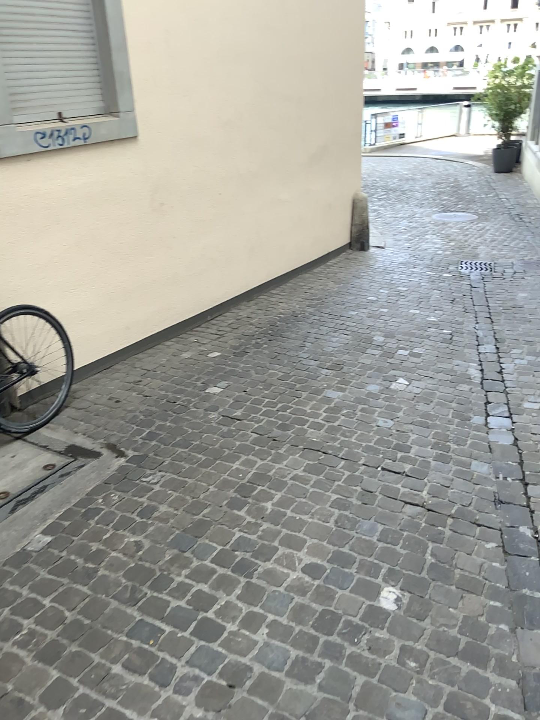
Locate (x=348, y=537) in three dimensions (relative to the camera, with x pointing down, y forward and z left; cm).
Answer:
(74, 238, -32)

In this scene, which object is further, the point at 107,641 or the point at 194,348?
the point at 194,348

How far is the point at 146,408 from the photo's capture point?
11.4 ft

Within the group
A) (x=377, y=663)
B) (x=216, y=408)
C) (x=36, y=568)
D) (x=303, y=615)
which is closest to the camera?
(x=377, y=663)

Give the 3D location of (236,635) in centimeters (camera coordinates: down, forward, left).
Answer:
(91, 193, 10)

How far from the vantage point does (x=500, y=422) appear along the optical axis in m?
3.34

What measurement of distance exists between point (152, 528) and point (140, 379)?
153 centimetres

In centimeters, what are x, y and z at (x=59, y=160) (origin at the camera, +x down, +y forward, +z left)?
(-109, 339, 119)

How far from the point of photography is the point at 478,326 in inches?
189

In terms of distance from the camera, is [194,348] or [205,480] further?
[194,348]

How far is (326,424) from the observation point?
3.27 meters

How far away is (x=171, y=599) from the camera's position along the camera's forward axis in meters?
2.08

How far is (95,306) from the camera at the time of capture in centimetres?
386

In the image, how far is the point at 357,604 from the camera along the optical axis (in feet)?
6.72

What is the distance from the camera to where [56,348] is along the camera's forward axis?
356cm

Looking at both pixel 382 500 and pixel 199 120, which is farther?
pixel 199 120

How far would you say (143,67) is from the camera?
3.84 metres

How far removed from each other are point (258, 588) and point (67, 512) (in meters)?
0.95

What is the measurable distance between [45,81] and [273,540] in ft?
8.90

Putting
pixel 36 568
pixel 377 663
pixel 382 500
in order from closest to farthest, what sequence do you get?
pixel 377 663 → pixel 36 568 → pixel 382 500

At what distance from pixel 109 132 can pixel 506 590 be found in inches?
128

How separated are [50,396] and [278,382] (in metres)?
1.37

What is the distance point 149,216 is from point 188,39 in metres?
1.28
